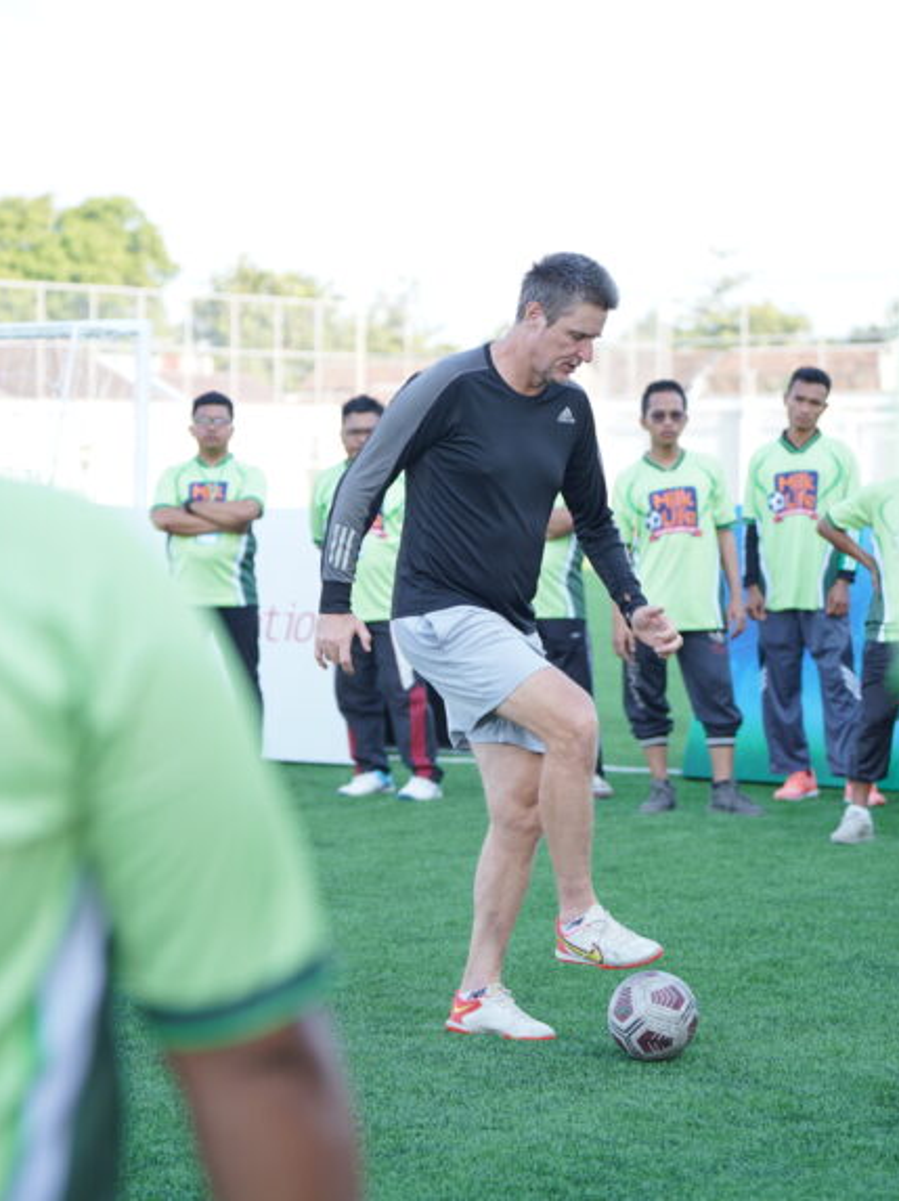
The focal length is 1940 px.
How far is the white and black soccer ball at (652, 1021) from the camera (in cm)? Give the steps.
Edge pixels: (606, 1016), (699, 1016)
Real span ~ 27.8 cm
Apparent span = 699 - 606 = 93 px
Distance = focal length * real span / apparent span = 1940 * 27.8 / 93 = 579.9 cm
